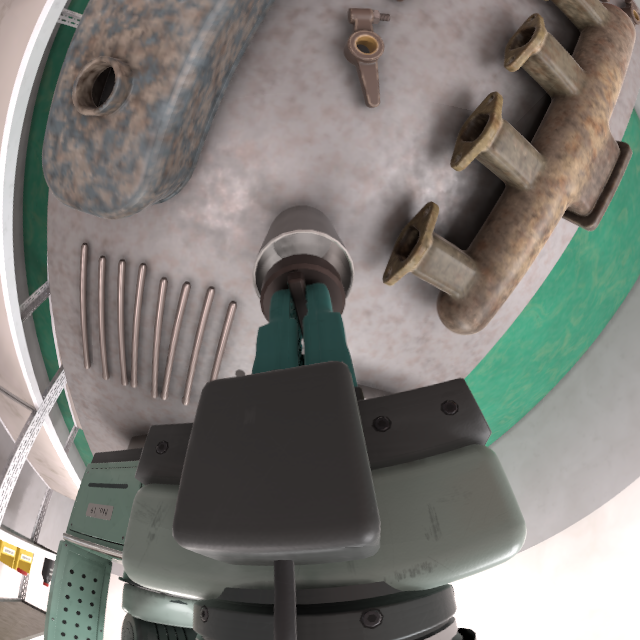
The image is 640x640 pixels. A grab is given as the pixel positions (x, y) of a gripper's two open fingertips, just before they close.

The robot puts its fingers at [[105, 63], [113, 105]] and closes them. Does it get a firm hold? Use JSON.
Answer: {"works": false, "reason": "too_narrow"}

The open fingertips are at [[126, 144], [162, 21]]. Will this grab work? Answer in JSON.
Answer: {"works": false, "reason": "slips"}

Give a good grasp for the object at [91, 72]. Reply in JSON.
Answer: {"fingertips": [[92, 130], [121, 44]]}

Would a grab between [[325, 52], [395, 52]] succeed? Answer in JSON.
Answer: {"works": true}

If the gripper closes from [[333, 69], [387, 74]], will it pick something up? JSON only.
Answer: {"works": true}

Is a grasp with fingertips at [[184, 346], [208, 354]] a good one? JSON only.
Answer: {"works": true}

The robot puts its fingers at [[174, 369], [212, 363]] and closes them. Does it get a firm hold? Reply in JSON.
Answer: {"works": false, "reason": "blocked"}

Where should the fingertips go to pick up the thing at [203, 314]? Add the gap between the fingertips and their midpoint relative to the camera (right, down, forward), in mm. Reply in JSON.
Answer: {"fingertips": [[184, 350], [207, 358]], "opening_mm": 30, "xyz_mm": [-150, 41, 327]}

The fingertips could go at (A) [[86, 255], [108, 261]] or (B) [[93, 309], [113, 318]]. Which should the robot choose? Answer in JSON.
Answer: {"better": "B", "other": "off_balance"}

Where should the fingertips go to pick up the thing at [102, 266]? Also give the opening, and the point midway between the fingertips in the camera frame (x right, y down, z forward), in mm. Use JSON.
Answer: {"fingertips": [[94, 322], [113, 330]], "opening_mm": 29, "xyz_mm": [-270, 8, 293]}

